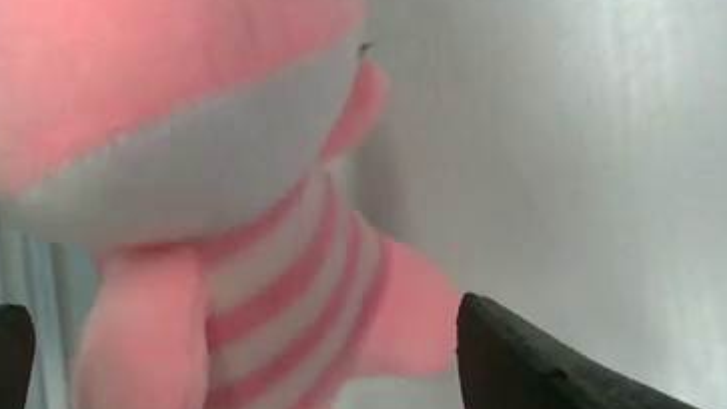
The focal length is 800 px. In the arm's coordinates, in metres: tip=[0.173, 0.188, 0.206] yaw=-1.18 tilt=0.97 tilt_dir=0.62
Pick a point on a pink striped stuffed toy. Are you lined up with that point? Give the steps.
Pink striped stuffed toy: at (149, 75)
Where the gripper would land, going straight down: (307, 306)
Gap right in the image ≈ -0.009 m
Gap up in the image ≈ 0.043 m
Image right, in the arm's axes = (cos(yaw), sin(yaw)) = (cos(-1.18), sin(-1.18)) = (0.381, -0.925)
Image up, in the arm's axes = (-sin(yaw), cos(yaw)) = (0.925, 0.381)
Move = gap right × image right + gap up × image up = -0.009 × (0.381, -0.925) + 0.043 × (0.925, 0.381) = (0.036, 0.025) m
Target = tip + move = (0.173, 0.188) + (0.036, 0.025) = (0.209, 0.213) m
Distance to move = √(0.036² + 0.025²) = 0.044 m
Lined up (within 0.02 m)? 0.044 ≥ 0.02, so no
